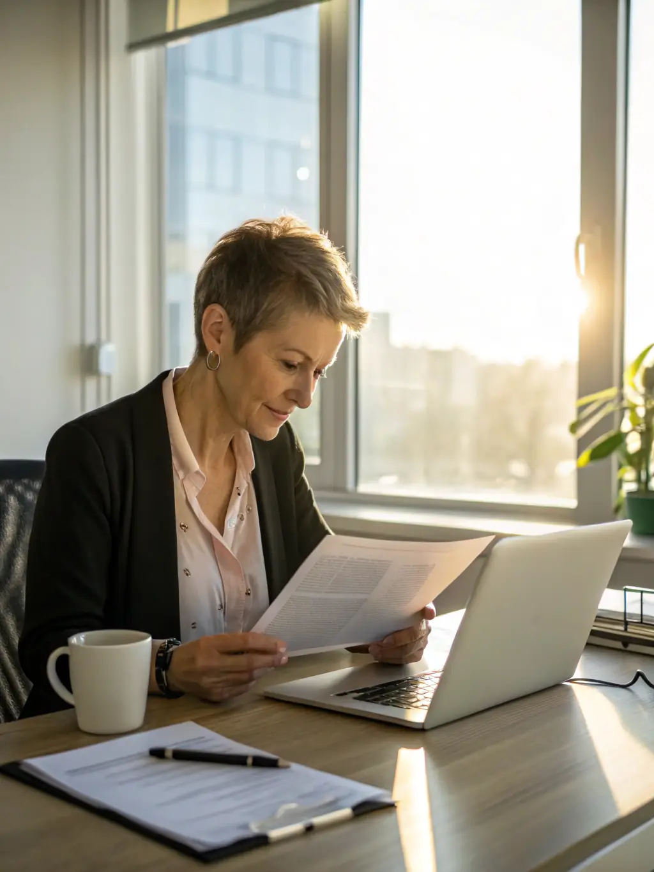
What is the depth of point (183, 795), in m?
0.860
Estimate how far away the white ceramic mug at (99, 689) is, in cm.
101.1
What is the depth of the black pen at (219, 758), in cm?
92.2
